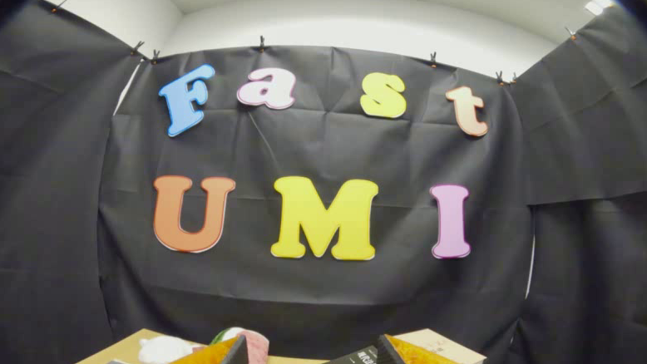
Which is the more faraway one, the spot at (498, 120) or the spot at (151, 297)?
The spot at (498, 120)
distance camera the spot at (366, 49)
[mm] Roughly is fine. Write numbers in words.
One thousand ninety-three millimetres
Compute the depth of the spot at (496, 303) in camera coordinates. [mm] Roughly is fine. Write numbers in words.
Eight hundred six millimetres
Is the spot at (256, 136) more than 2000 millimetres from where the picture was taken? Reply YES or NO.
NO
